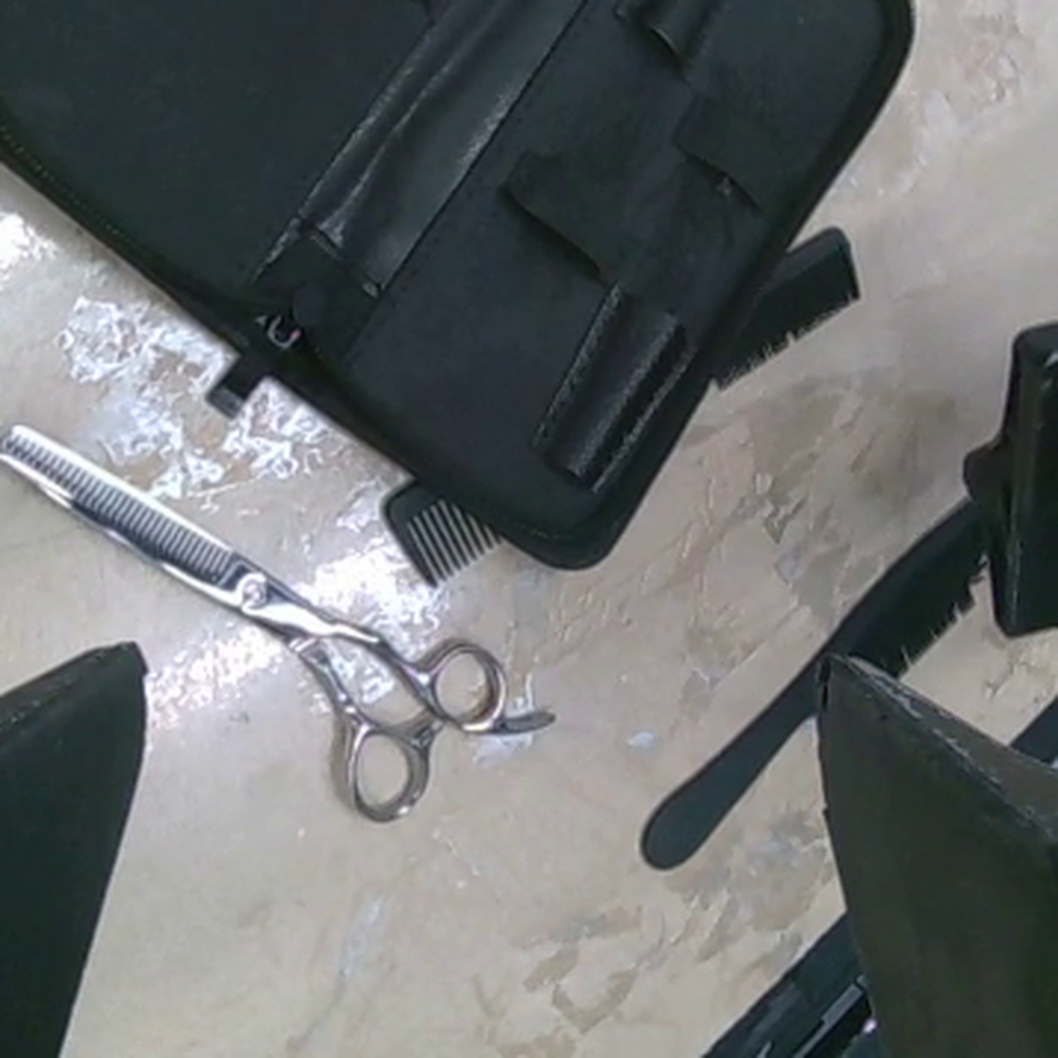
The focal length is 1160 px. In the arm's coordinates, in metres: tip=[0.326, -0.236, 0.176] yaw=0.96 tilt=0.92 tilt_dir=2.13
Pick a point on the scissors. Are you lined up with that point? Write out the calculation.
Scissors: at (181, 548)
Where the gripper would land if it went straight down: (214, 566)
Offset right in the picture ≈ -0.008 m
Offset up in the picture ≈ 0.004 m
Picture right, in the arm's axes = (cos(yaw), sin(yaw)) = (cos(0.96), sin(0.96)) = (0.574, 0.819)
Picture up, in the arm's axes = (-sin(yaw), cos(yaw)) = (-0.819, 0.574)
Move = offset right × picture right + offset up × picture up = -0.008 × (0.574, 0.819) + 0.004 × (-0.819, 0.574) = (-0.008, -0.004) m
Goal = tip + move = (0.326, -0.236) + (-0.008, -0.004) = (0.318, -0.240) m
Distance to move = √((-0.008)² + (-0.004)²) = 0.009 m
Lined up (within 0.02 m)? 0.009 < 0.02, so yes
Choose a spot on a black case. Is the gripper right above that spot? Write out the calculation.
Black case: at (465, 81)
Where the gripper would land if it went straight down: (214, 566)
Offset right in the picture ≈ 0.063 m
Offset up in the picture ≈ 0.126 m
Picture right, in the arm's axes = (cos(yaw), sin(yaw)) = (cos(0.96), sin(0.96)) = (0.574, 0.819)
Picture up, in the arm's axes = (-sin(yaw), cos(yaw)) = (-0.819, 0.574)
Move = offset right × picture right + offset up × picture up = 0.063 × (0.574, 0.819) + 0.126 × (-0.819, 0.574) = (-0.067, 0.124) m
Goal = tip + move = (0.326, -0.236) + (-0.067, 0.124) = (0.259, -0.112) m
Distance to move = √((-0.067)² + 0.124²) = 0.141 m
Lined up (within 0.02 m)? 0.141 ≥ 0.02, so no
